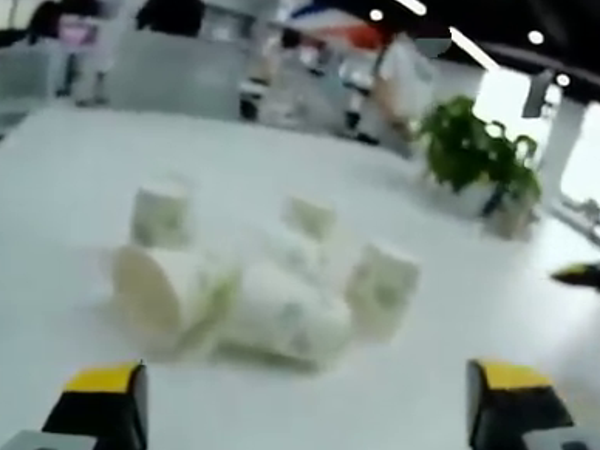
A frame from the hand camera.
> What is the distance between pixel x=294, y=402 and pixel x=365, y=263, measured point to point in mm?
I'd say 129 mm.
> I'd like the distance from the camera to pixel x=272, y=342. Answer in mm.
Estimated at 215 mm.
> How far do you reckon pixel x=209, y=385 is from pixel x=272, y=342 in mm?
roughly 54 mm
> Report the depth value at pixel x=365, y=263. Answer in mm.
Depth: 276 mm.
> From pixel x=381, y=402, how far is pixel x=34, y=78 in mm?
About 2084 mm apart.
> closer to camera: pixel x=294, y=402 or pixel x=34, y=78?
pixel x=294, y=402
